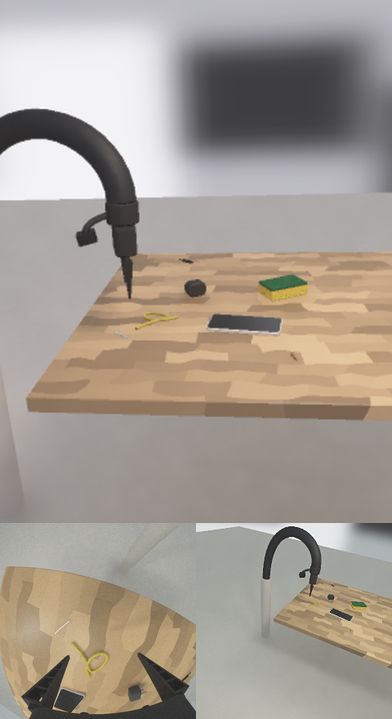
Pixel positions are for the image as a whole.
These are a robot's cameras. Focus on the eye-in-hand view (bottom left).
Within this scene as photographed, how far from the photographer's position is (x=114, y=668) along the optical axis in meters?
0.204

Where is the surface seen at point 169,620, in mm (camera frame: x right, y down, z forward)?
(167, 0, 186)

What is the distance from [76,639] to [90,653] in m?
0.042

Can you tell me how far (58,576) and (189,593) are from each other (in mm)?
1375

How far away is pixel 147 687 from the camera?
223mm

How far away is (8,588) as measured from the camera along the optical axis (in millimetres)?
164

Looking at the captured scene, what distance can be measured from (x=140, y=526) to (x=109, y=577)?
78.7 cm

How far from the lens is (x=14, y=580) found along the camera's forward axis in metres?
0.162

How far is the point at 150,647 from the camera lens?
196mm

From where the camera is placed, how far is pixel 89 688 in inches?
8.53

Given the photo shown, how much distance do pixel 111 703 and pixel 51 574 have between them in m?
0.388

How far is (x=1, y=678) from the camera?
3.367ft

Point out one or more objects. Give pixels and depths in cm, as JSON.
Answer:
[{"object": "phone", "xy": [68, 699], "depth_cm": 21.8}, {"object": "plug", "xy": [136, 692], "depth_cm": 18.9}]

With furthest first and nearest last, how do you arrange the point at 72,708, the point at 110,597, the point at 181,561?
the point at 181,561
the point at 72,708
the point at 110,597

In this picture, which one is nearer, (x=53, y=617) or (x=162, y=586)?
(x=53, y=617)

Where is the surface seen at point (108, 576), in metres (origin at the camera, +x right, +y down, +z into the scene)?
(0.094, -0.382, 0.765)

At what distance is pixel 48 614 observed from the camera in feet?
0.590

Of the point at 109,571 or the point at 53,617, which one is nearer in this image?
the point at 53,617
